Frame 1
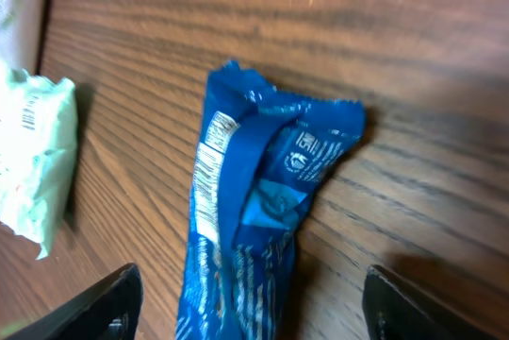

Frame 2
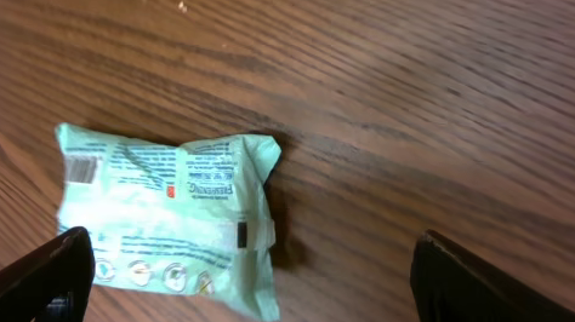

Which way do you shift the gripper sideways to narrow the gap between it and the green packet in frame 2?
left

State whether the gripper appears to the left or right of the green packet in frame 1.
right

